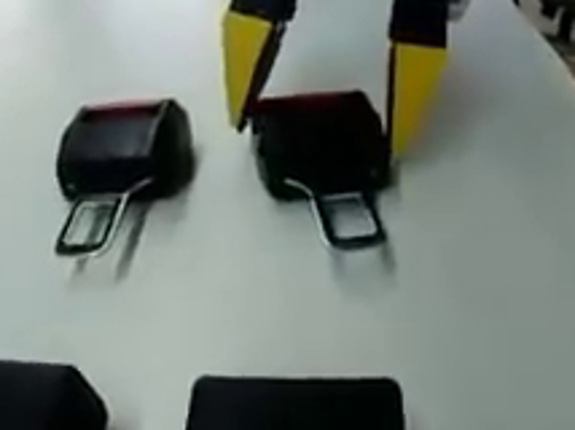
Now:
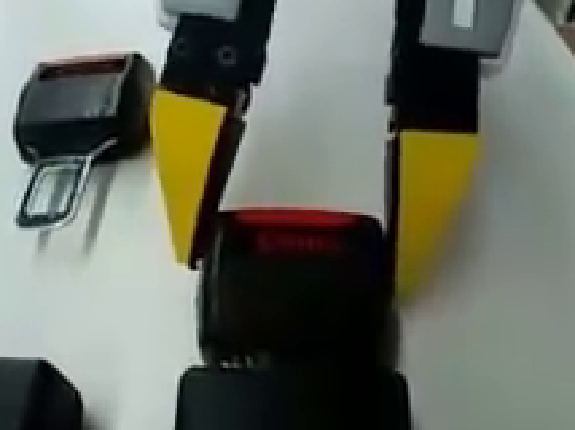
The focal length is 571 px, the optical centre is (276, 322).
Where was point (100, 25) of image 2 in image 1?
[138, 75]
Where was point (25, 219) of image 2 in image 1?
[63, 247]
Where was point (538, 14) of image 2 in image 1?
[550, 51]
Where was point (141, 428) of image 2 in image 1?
out of view
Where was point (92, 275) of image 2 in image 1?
[123, 299]
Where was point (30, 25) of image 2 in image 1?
[72, 73]
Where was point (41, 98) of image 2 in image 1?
[82, 137]
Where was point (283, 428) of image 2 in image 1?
[290, 427]
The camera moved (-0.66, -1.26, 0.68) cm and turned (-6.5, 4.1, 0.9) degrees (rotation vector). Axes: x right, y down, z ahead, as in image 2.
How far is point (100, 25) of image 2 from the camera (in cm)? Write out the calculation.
Match in image 1: (138, 75)
Lens distortion: too large to triangulate
Depth ≈ 26.3 cm
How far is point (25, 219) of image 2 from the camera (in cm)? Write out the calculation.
Match in image 1: (63, 247)
Lens distortion: too large to triangulate
Depth ≈ 18.2 cm
